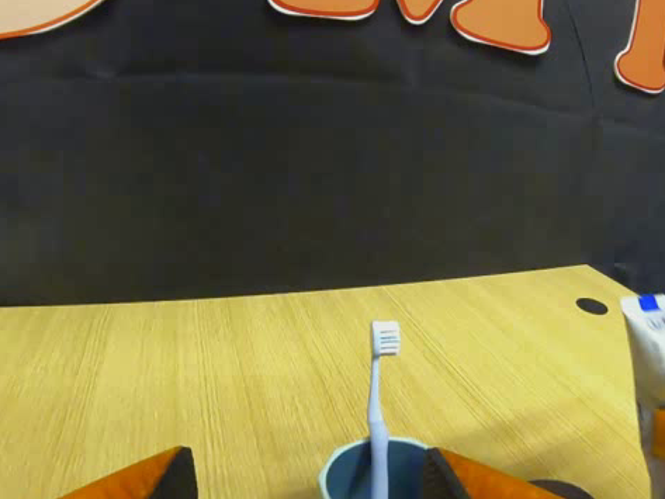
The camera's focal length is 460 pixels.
**Question:** How far from the black cloth wall at (283, 153) is the light wooden desk at (142, 378)? Tell me briefly.
**Answer:** roughly 34.2 centimetres

**Question:** How far from point (239, 336) is point (482, 66)? Tell me briefly.
**Answer:** roughly 52.7 centimetres

**Question:** How far from point (241, 68) is point (426, 214)? Tell me briefly.
**Answer:** roughly 34.3 centimetres

